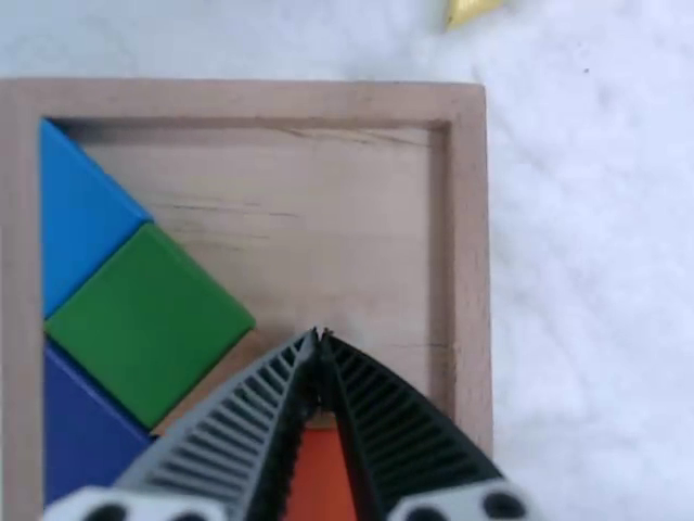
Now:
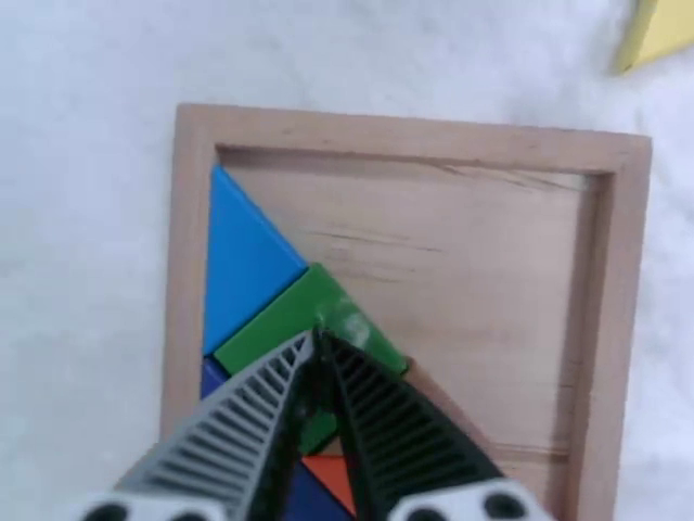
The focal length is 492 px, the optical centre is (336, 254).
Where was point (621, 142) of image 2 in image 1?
[455, 92]
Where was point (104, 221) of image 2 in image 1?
out of view
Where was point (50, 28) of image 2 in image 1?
out of view
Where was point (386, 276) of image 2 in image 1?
[238, 244]
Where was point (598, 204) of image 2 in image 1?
[443, 157]
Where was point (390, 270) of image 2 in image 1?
[242, 238]
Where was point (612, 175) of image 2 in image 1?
[449, 125]
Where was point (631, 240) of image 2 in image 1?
[476, 188]
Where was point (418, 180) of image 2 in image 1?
[261, 144]
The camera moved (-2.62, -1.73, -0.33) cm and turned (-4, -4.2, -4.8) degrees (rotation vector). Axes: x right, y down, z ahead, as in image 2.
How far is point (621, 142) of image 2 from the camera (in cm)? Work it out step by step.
Match in image 1: (455, 92)
Lens distortion: small
Without the rotation = (455, 92) rotated by (4, 4.2, 4.8) degrees = (513, 62)
Parallax in x = 513 - 621 = -108 px
Pixels from centre = 513 - 336 = 177 px
Depth = (focal length · move right - pixels from centre · move ahead) / parallax = (492 · (-2.62) - 177 · (-0.33)) / (-108) = (-1289.04 - (-58.41)) / (-108) = -1230.63 / (-108) = 11.4 cm
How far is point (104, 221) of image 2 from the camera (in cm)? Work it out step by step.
Match in image 1: out of view, so can't triangulate
Depth by eye ≈ 12.0 cm
